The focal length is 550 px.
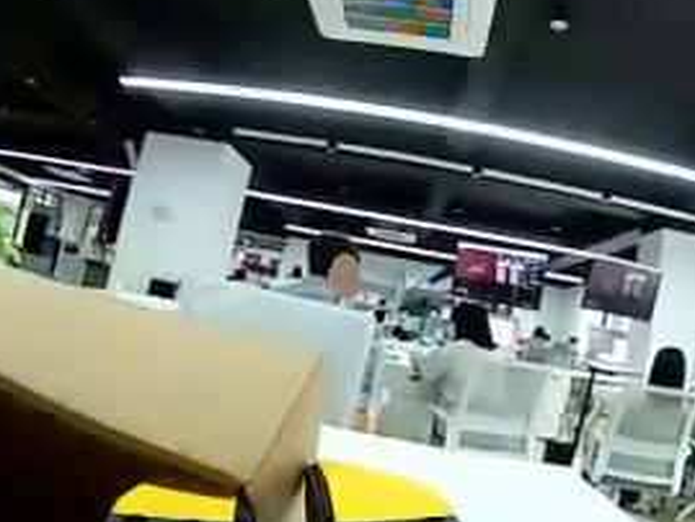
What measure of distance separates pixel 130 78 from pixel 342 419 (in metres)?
3.756

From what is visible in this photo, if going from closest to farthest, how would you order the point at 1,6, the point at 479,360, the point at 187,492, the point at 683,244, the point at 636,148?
the point at 187,492
the point at 479,360
the point at 1,6
the point at 636,148
the point at 683,244

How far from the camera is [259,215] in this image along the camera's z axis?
480.1 centimetres

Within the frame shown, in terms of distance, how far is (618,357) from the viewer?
3.429 m

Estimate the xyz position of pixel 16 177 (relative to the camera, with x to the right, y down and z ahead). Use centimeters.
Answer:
(-299.9, -73.9, 428.1)

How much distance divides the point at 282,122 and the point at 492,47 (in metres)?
1.970

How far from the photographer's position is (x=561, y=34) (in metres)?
2.750

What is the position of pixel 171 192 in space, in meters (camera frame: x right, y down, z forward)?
(-1.505, -0.585, 4.503)

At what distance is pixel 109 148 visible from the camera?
4.484 m

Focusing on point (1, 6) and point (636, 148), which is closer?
point (1, 6)

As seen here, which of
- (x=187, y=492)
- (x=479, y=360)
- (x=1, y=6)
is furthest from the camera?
(x=1, y=6)

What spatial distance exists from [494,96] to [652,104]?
1.145 metres

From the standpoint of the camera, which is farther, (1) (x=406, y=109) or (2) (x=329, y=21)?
(1) (x=406, y=109)

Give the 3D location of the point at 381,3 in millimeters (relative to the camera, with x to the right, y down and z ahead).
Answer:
(208, -1311, 2592)

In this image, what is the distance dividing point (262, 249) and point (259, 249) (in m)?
0.023

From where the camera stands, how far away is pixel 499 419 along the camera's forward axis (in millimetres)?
2618

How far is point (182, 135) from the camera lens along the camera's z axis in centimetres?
462.9

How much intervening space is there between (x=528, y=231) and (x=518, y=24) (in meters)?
2.557

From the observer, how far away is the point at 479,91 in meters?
3.544

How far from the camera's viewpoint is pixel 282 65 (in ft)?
11.904

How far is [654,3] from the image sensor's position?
90.73 inches

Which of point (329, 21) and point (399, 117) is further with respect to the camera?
point (399, 117)

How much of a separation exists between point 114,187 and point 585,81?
153.04 inches
